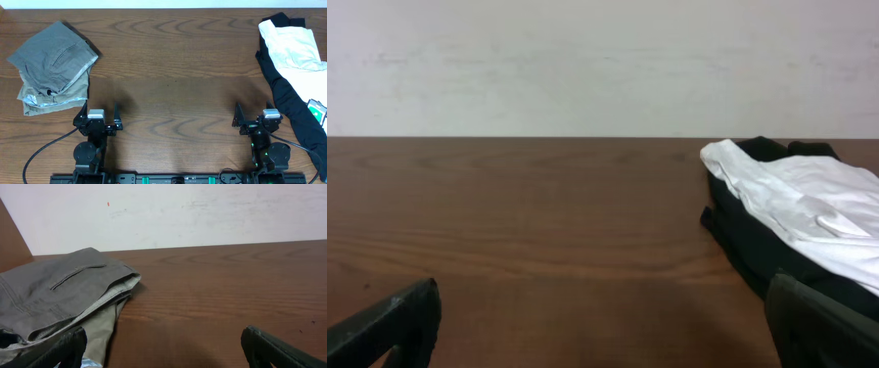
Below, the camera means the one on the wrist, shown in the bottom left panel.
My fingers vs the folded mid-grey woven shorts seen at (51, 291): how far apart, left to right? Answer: Something like 22.2 cm to the left.
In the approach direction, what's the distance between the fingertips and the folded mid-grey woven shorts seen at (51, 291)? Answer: The folded mid-grey woven shorts seen at (51, 291): 20.5 cm.
